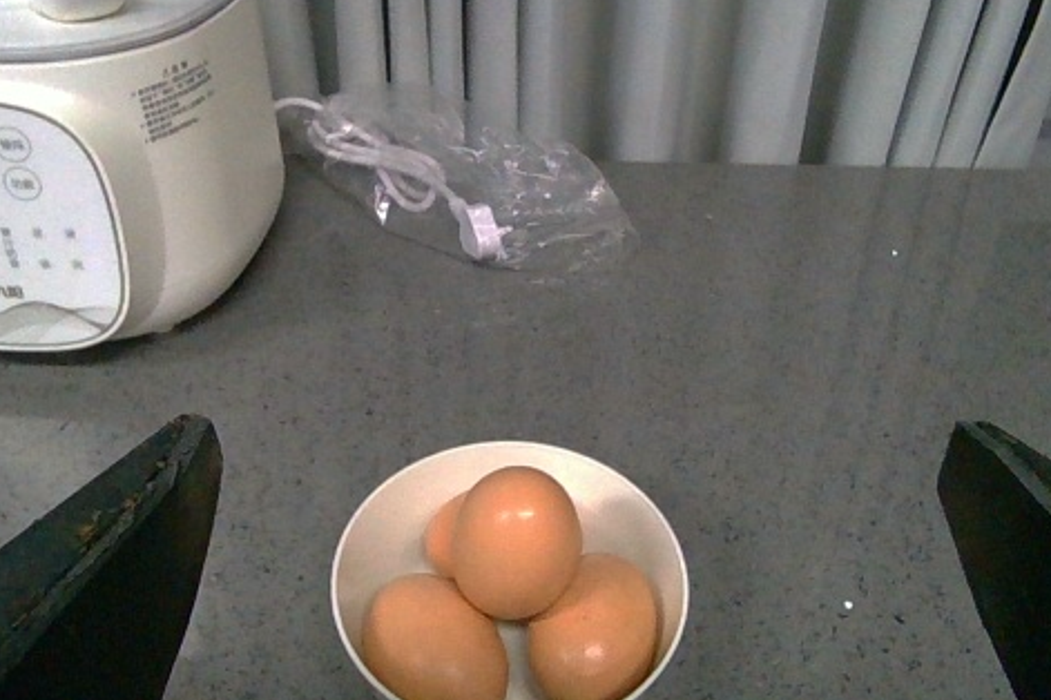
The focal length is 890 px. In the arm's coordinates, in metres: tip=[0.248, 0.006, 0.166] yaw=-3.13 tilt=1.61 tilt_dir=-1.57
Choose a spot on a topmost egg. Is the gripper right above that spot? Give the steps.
Topmost egg: at (521, 529)
Where the gripper would land: below the picture
Gap right in the picture ≈ -0.004 m
Gap up in the picture ≈ 0.124 m
Picture right, in the arm's axes = (cos(yaw), sin(yaw)) = (cos(-3.13), sin(-3.13)) = (-1.000, -0.012)
Picture up, in the arm's axes = (-sin(yaw), cos(yaw)) = (0.012, -1.000)
Move = gap right * picture right + gap up * picture up = -0.004 * (-1.000, -0.012) + 0.124 * (0.012, -1.000) = (0.005, -0.124) m
Target = tip + move = (0.248, 0.006) + (0.005, -0.124) = (0.253, -0.118) m
Length of the move = sqrt(0.005^2 + (-0.124)^2) = 0.124 m
Lined up (within 0.02 m)? 0.124 >= 0.02, so no
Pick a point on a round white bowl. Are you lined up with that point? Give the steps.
Round white bowl: at (382, 545)
Where the gripper would land: below the picture
Gap right in the picture ≈ -0.053 m
Gap up in the picture ≈ 0.157 m
Picture right, in the arm's axes = (cos(yaw), sin(yaw)) = (cos(-3.13), sin(-3.13)) = (-1.000, -0.012)
Picture up, in the arm's axes = (-sin(yaw), cos(yaw)) = (0.012, -1.000)
Move = gap right * picture right + gap up * picture up = -0.053 * (-1.000, -0.012) + 0.157 * (0.012, -1.000) = (0.055, -0.156) m
Target = tip + move = (0.248, 0.006) + (0.055, -0.156) = (0.303, -0.150) m
Length of the move = sqrt(0.055^2 + (-0.156)^2) = 0.165 m
Lined up (within 0.02 m)? 0.165 >= 0.02, so no
